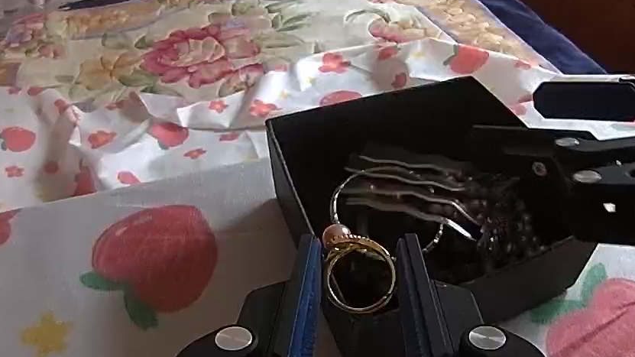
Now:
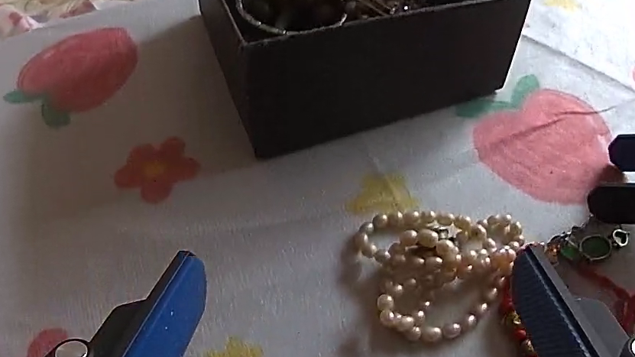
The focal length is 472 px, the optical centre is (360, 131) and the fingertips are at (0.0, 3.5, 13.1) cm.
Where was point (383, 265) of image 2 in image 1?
out of view
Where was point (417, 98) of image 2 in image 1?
[497, 315]
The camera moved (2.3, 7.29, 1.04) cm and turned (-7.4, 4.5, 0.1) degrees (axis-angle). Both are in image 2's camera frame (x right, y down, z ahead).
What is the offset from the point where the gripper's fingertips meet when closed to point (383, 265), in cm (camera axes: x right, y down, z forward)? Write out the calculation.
Match in image 1: out of view, so can't triangulate
Estimated depth ≈ 15.4 cm
Right of the camera = (x - centre x) · depth / focal length = (383 - 360) · 15.4 / 472 = 0.8 cm
Down from the camera = (y - centre y) · depth / focal length = (265 - 131) · 15.4 / 472 = 4.4 cm
Offset = (right, down, depth) - fingertips = (0.8, 4.4, 15.4) - (0.0, 3.5, 13.1) = (0.8, 0.9, 2.3) cm
Between the fingers? no
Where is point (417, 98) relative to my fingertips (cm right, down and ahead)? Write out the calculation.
Match in image 1: (497, 315)
Lens distortion: too large to triangulate
Estimated depth ≈ 20.3 cm
Right of the camera = (x - centre x) · depth / focal length = (417 - 360) · 20.3 / 472 = 2.5 cm
Down from the camera = (y - centre y) · depth / focal length = (98 - 131) · 20.3 / 472 = -1.4 cm
Offset = (right, down, depth) - fingertips = (2.5, -1.4, 20.3) - (0.0, 3.5, 13.1) = (2.5, -4.9, 7.2) cm
Between the fingers? no
